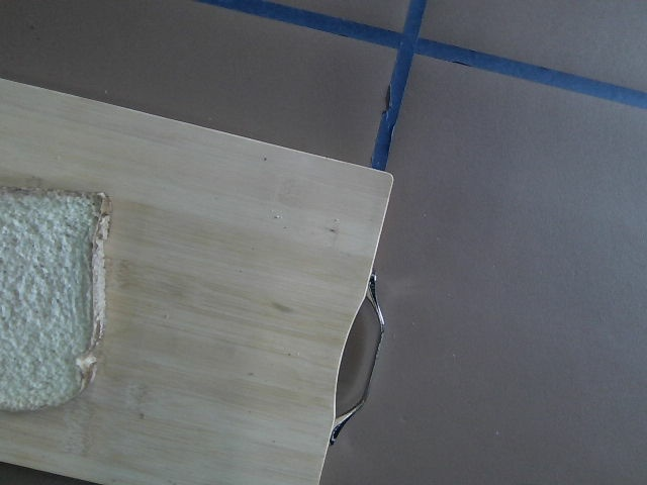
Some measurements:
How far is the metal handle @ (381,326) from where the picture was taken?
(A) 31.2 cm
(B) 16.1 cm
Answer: (A) 31.2 cm
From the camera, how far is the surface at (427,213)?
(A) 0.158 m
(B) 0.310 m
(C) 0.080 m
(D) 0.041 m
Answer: (B) 0.310 m
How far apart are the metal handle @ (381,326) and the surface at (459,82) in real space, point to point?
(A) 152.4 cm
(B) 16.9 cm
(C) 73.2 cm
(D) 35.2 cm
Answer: (B) 16.9 cm
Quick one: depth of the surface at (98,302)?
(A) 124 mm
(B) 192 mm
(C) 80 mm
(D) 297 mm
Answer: (D) 297 mm
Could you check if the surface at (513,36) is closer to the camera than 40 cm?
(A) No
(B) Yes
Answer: (B) Yes
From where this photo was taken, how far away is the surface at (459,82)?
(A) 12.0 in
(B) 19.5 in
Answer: (A) 12.0 in
